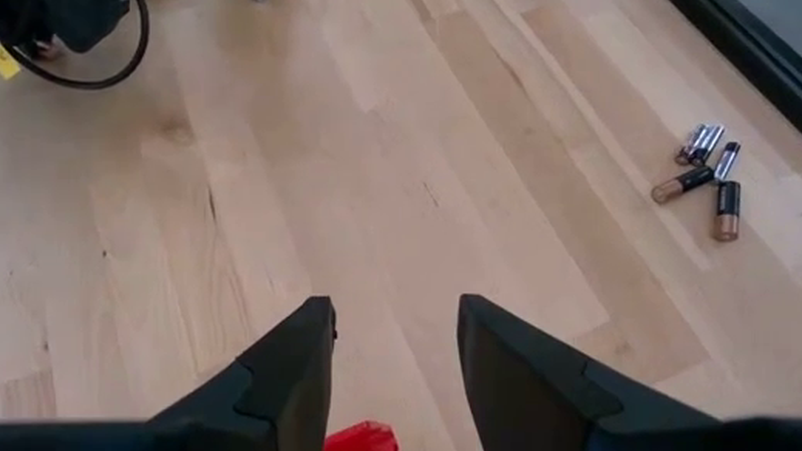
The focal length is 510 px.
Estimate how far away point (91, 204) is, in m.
0.402
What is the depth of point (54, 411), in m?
0.333
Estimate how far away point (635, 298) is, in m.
0.361
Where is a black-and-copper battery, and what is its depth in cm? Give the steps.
Location: (697, 176)
Edges: (652, 197), (713, 170)
Apparent span = √((713 - 652)² + (197 - 170)²) = 67 px
Physical span ≈ 5.3 cm
Depth = focal length × physical span / apparent span = 510 × 5.3 / 67 = 40.3 cm
